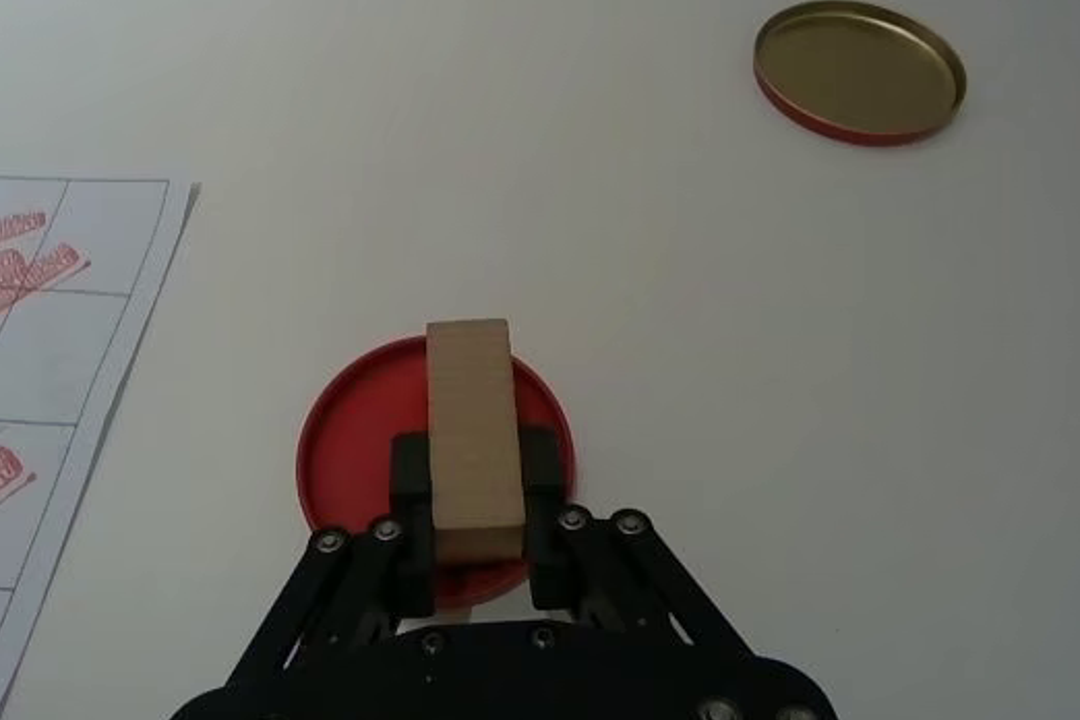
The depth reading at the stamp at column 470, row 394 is 16.8 cm.
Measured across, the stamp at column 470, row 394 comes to 1.8 cm.
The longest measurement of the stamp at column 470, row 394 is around 4.9 cm.
